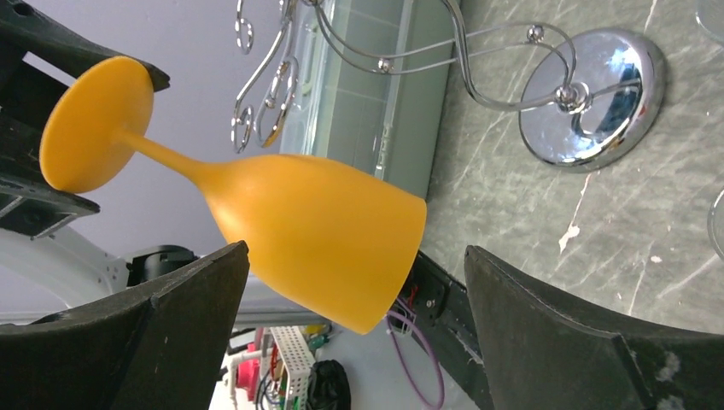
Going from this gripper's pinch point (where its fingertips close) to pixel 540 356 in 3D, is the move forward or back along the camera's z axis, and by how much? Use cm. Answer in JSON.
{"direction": "back", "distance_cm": 6.8}

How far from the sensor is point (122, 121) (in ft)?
0.595

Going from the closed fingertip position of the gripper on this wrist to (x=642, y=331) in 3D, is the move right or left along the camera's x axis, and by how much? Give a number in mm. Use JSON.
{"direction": "right", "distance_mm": 53}

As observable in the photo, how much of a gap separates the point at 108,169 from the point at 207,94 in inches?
21.69

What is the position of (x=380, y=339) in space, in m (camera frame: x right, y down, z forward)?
(0.022, 0.257, 0.699)

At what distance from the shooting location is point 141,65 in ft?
0.622

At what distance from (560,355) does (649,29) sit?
403mm

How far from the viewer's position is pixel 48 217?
21.2 cm

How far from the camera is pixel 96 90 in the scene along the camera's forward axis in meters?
0.165

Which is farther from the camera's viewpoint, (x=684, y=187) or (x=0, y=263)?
(x=0, y=263)

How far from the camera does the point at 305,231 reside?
16.7 cm

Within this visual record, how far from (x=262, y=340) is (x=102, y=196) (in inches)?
30.99

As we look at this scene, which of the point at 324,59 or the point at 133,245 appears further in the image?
the point at 133,245

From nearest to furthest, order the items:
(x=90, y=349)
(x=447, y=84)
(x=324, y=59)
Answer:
(x=90, y=349) → (x=324, y=59) → (x=447, y=84)

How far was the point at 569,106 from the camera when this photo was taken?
379mm

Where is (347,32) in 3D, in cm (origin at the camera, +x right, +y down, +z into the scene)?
(-2.9, -23.9, 51.5)

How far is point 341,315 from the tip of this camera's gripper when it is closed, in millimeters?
46

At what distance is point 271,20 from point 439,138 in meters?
0.390

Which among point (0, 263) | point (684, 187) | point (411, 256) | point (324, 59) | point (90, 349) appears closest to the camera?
point (90, 349)

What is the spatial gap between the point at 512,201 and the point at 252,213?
0.375 m

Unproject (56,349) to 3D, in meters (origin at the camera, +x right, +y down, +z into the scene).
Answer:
(-0.049, 0.023, 0.058)

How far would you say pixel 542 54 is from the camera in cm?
44.9

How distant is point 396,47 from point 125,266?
1.543 ft

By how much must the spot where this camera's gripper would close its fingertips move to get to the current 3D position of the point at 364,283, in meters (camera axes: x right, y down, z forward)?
(0.004, 0.017, 0.017)

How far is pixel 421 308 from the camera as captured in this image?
0.590m

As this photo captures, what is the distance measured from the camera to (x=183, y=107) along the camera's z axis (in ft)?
2.199

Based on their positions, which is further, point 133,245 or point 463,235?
point 133,245
